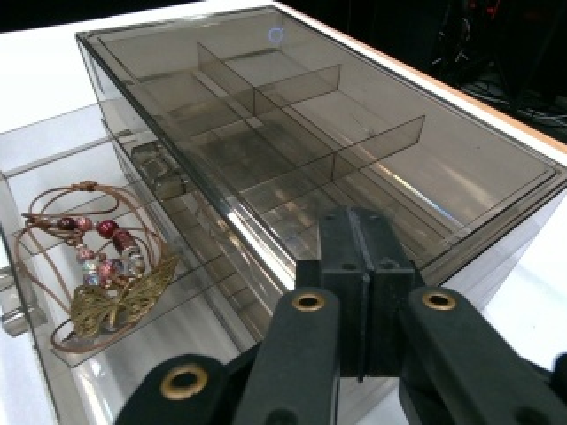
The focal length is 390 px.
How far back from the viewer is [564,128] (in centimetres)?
170.6

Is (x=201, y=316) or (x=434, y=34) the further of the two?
(x=434, y=34)

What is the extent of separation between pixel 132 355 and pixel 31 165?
0.448 feet

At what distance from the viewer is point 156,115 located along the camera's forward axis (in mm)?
171

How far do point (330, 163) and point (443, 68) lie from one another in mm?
1830

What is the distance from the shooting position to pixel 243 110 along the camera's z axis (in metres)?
0.227

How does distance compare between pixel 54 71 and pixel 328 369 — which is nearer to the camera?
pixel 328 369

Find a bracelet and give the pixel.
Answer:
[96,266]

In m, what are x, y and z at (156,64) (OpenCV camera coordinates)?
(-0.081, -0.095, 0.255)

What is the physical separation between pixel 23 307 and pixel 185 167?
87 mm

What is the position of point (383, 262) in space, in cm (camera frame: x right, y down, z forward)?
(2.0, 1.0, 7.7)

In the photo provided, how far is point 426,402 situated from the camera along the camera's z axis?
0.065 m

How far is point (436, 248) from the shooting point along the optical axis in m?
0.123

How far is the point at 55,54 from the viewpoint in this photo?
43.9cm

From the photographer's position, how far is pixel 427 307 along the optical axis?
65 millimetres

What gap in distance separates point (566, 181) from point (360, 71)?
13.3 cm

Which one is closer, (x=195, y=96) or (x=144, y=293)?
(x=144, y=293)

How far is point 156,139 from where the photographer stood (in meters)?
0.165
